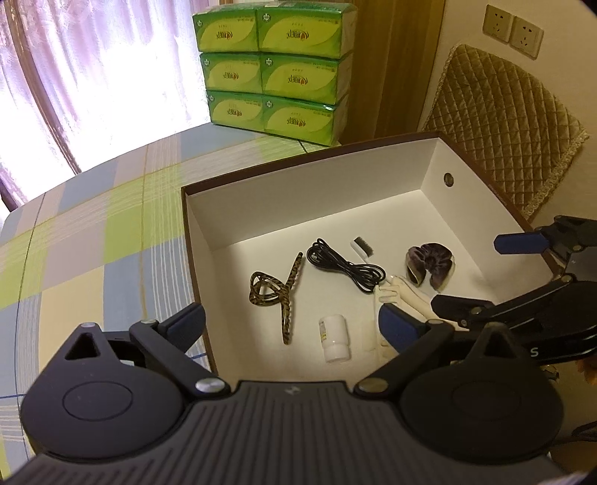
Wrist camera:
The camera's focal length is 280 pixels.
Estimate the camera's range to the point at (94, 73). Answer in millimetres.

838mm

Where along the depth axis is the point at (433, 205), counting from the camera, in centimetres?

39.4cm

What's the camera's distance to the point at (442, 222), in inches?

14.9in

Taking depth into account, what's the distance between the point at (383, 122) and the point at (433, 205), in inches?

19.2in

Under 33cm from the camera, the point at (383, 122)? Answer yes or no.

No

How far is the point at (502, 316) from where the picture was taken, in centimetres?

11.8cm

